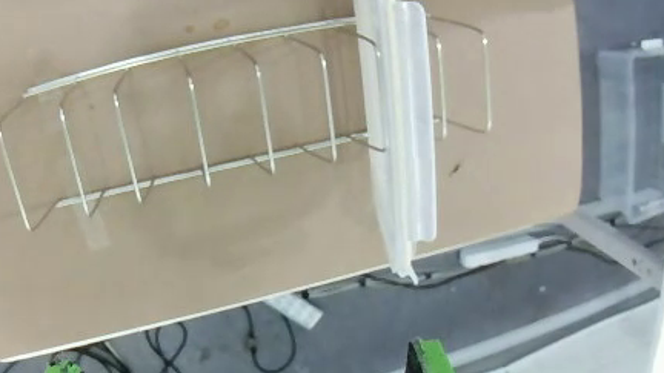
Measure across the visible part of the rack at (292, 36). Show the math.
Actual size ≈ 10.6 cm
Opposite edges: (177, 48), (208, 184)
Apparent size = √((208 - 177)² + (184 - 48)²) = 139 px
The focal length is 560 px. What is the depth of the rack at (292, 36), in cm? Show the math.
Distance = focal length × actual size / apparent size = 560 × 10.6 / 139 = 42.7 cm
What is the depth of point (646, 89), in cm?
152.1
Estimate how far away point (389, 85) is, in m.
0.29
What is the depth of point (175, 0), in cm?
37.6
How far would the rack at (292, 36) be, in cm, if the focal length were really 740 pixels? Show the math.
Distance = focal length × actual size / apparent size = 740 × 10.6 / 139 = 56.4 cm
